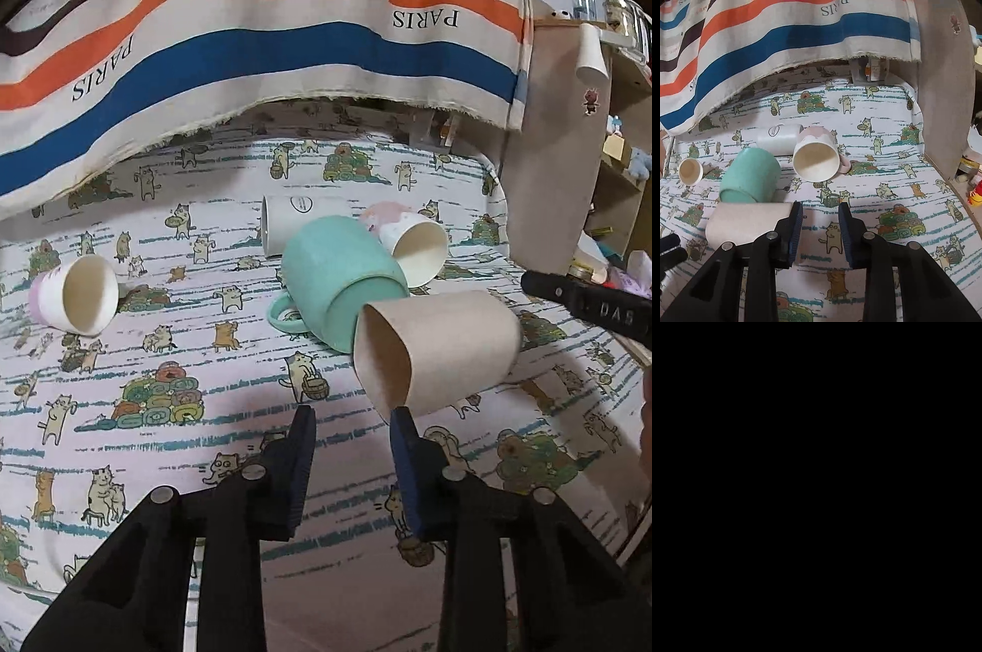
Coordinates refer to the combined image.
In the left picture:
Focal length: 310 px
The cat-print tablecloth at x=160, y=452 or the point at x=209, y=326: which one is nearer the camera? The cat-print tablecloth at x=160, y=452
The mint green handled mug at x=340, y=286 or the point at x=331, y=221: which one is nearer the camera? The mint green handled mug at x=340, y=286
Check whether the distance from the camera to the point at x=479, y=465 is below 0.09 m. Nope
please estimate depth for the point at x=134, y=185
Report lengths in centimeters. 34.1 cm
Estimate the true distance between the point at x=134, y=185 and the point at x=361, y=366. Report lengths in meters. 0.392 m
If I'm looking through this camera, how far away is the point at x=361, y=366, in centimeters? 22.4 cm
